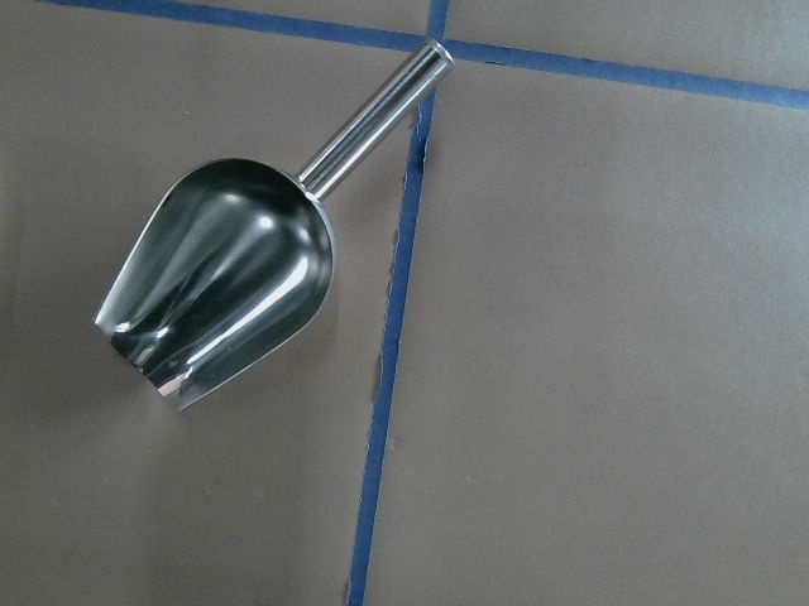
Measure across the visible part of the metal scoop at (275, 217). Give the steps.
Physical size ≈ 23.7 cm
Edges: (130, 363), (445, 49)
Size in the image = √((445 − 130)² + (363 − 49)²) = 445 px
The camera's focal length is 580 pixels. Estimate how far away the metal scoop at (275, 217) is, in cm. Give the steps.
Distance = focal length × physical size ÷ size in the image = 580 × 23.7 ÷ 445 = 30.9 cm
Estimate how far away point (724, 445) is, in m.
0.342
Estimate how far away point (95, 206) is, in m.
0.336
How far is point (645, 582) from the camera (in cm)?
34.5
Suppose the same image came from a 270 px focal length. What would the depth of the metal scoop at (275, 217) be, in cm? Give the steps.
Distance = focal length × physical size ÷ size in the image = 270 × 23.7 ÷ 445 = 14.4 cm
